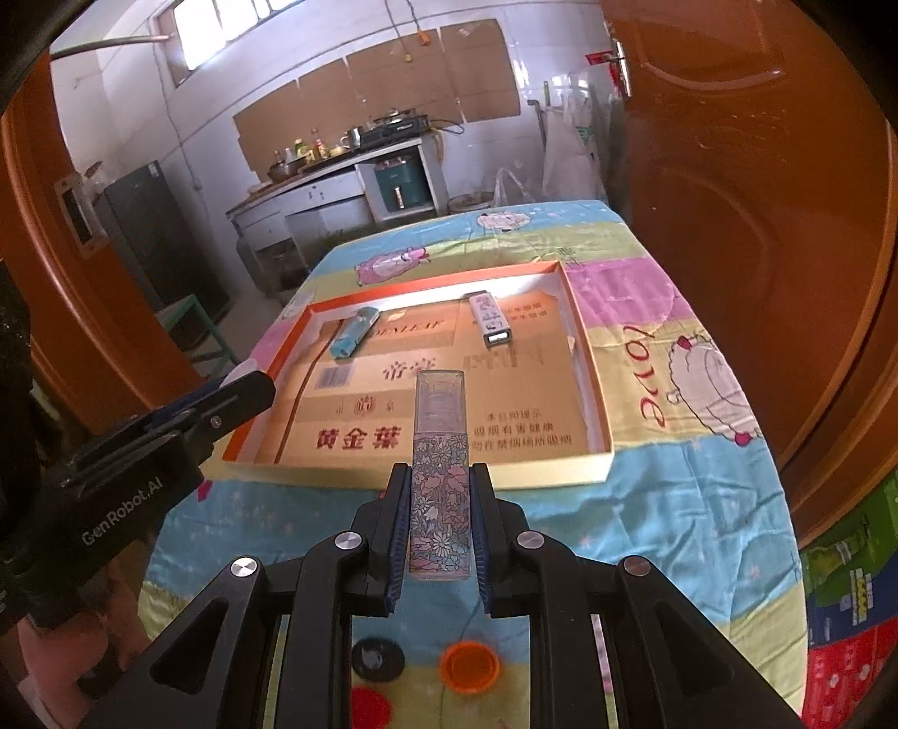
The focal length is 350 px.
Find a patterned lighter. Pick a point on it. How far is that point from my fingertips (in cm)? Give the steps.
Where the fingertips would meet: at (445, 480), depth ≈ 12.9 cm
Patterned lighter: at (441, 502), depth ≈ 10.8 cm
Forward = object depth - fingertip depth = 10.8 - 12.9 = -2.1 cm
Right of the fingertips ≈ -0.2 cm
Down from the fingertips ≈ 0.2 cm
Total distance = sqrt(forward^2 + right^2 + down^2) = sqrt((-2.1)^2 + (-0.2)^2 + 0.2^2) = 2.1 cm
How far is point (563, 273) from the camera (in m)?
0.308
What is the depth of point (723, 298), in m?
0.501
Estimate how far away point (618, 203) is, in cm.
122.9
